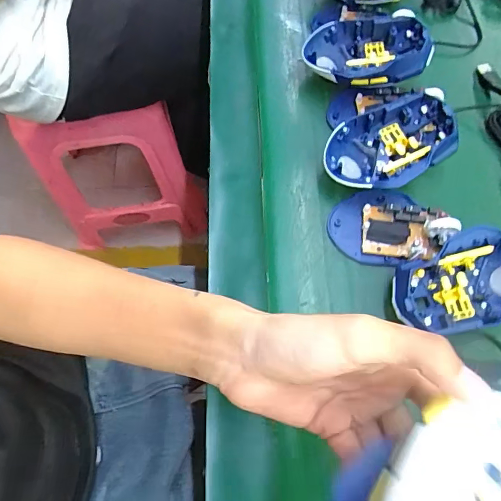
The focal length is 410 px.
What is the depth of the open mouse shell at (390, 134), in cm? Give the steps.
Endpoints: (325, 172), (454, 117)
True size ≈ 12.8 cm
Apparent size = sqrt((454 - 325)^2 + (172 - 117)^2) = 140 px
Distance from the camera = focal length * true size / apparent size = 410 * 12.8 / 140 = 37.5 cm
